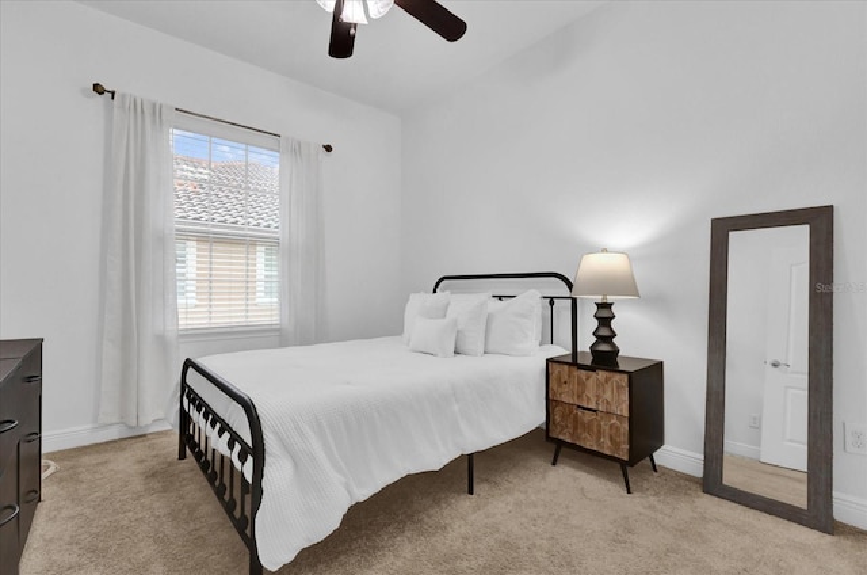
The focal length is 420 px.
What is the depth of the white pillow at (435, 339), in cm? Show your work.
Edges: (409, 337), (455, 337)
True span ≈ 30.0 cm
Span in pixels = 455 − 409 = 46 px
Depth = focal length × true span ÷ span in pixels = 420 × 30.0 ÷ 46 = 273.9 cm
